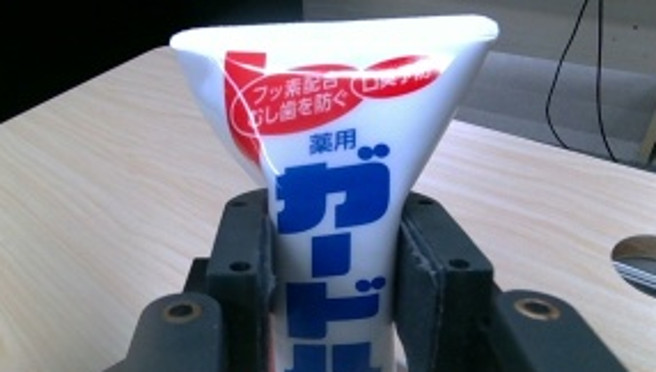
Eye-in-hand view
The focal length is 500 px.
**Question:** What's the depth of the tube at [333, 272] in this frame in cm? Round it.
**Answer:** Estimated at 9 cm.

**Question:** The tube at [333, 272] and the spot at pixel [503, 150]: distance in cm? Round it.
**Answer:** I get 32 cm.

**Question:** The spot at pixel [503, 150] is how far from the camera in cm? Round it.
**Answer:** Roughly 38 cm.

